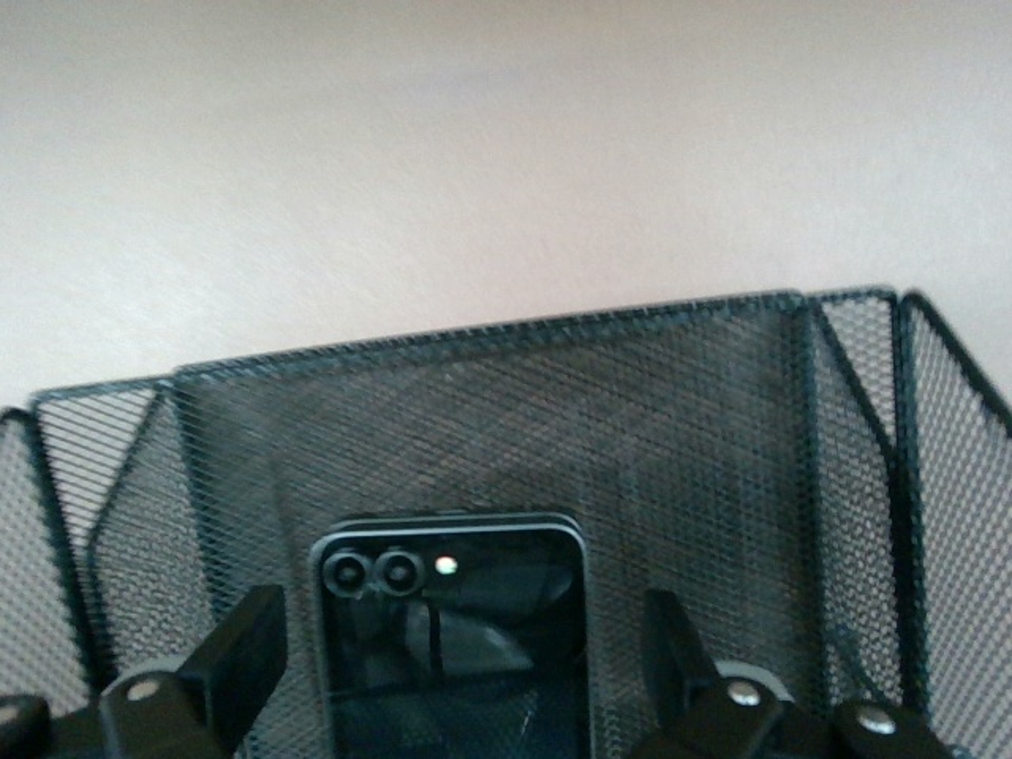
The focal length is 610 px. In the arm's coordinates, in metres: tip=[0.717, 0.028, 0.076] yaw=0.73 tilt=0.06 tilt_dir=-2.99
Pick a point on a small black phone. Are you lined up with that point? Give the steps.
Small black phone: at (449, 633)
Going straight down, the gripper lands at: (469, 604)
Offset right in the image ~ -0.004 m
Offset up in the image ~ -0.003 m
Image right, in the arm's axes = (cos(yaw), sin(yaw)) = (cos(0.73), sin(0.73)) = (0.745, 0.667)
Image up, in the arm's axes = (-sin(yaw), cos(yaw)) = (-0.667, 0.745)
Move = offset right * image right + offset up * image up = -0.004 * (0.745, 0.667) + (-0.003) * (-0.667, 0.745) = (-0.001, -0.005) m
Goal = tip + move = (0.717, 0.028) + (-0.001, -0.005) = (0.716, 0.023) m
Length of the move = sqrt((-0.001)**2 + (-0.005)**2) = 0.005 m
Lined up (within 0.02 m)? 0.005 < 0.02, so yes
